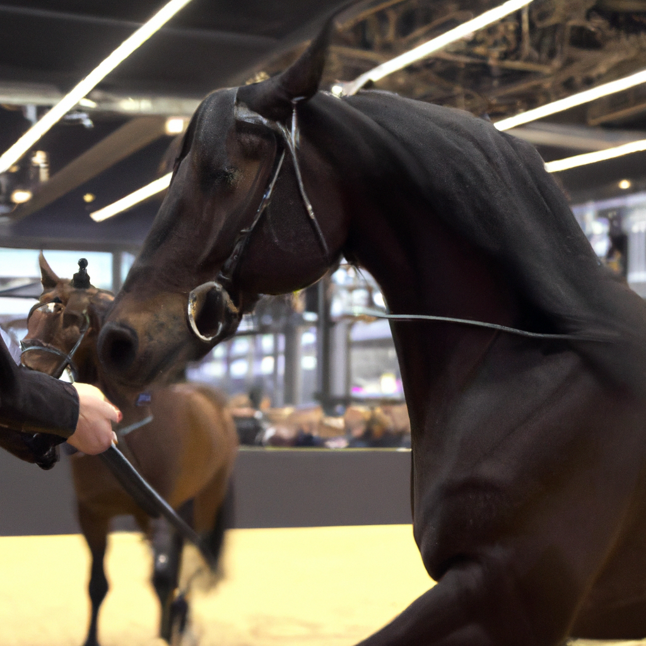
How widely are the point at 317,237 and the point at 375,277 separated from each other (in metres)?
0.12

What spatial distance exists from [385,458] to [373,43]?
96.0 inches

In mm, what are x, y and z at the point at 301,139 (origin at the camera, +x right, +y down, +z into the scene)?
(-30, -259, 1050)

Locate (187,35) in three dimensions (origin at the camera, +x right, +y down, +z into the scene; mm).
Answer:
(-737, -1565, 4051)

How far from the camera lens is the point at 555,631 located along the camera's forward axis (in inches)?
35.1

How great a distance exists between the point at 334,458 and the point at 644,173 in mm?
3603

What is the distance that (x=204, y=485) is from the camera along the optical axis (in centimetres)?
286

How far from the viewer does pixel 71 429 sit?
1.08 metres

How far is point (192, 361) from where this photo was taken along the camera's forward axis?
109cm

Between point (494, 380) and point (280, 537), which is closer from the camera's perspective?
point (494, 380)

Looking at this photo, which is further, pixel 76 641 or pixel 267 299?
pixel 76 641

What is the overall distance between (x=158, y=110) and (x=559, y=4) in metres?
2.37

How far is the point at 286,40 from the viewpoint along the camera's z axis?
13.3 feet

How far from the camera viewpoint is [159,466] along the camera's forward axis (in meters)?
2.50

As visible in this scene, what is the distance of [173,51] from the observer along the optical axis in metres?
4.17

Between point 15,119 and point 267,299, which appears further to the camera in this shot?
point 15,119

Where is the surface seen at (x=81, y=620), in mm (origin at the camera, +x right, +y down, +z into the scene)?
(-913, 1123, 2809)

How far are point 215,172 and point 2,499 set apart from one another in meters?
3.06

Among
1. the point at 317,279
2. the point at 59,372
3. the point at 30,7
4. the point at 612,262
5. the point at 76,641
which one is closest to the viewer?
the point at 317,279

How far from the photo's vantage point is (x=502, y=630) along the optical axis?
0.88 m

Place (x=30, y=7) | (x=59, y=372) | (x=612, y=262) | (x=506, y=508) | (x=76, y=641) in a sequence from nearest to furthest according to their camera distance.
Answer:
(x=506, y=508) → (x=59, y=372) → (x=76, y=641) → (x=30, y=7) → (x=612, y=262)

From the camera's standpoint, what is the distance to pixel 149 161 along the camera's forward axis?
441 centimetres

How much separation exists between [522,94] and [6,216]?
3.44 meters
